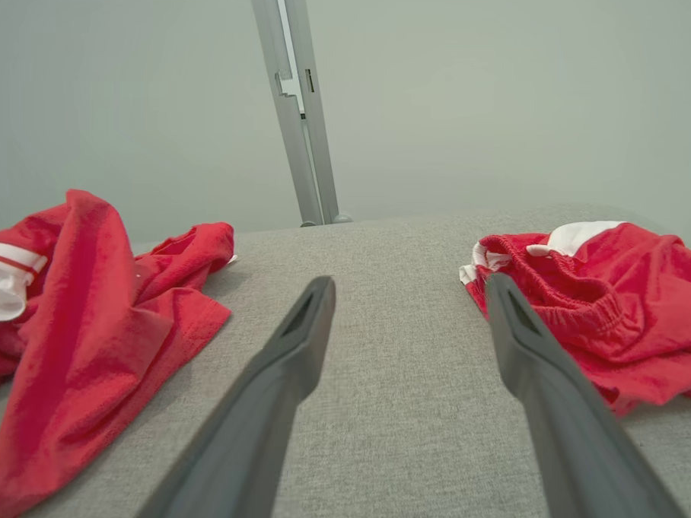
Tell me the depth offset from point <15, 494> to point <481, 214>. Give it in cm. Reply in plain English.

The front-to-back separation from point <15, 494> back to point <481, 214> is 24.6 centimeters.

Point <520, 439> and point <479, 303>: which of them is farther from the lens? Reply in plain English.

Of point <520, 439> and point <479, 303>, the more distant from the viewpoint is point <479, 303>.

Tell me which of point <625, 39> and point <146, 195> is more distant from the lens. Reply in plain English.

Comparing how far point <625, 39> and point <146, 195> are from the camera, the farther is point <146, 195>.

How far away from the viewer does point <345, 193> sit? Give it in cm. Reply in plain English.

Point <345, 193> has a depth from the camera of 73.2 centimeters.

How much is the distance from point <15, 494> to point <520, 439>? Give it in cm. Reply in plain English.

The vector from point <15, 494> to point <520, 439> has a length of 24.6 centimeters.

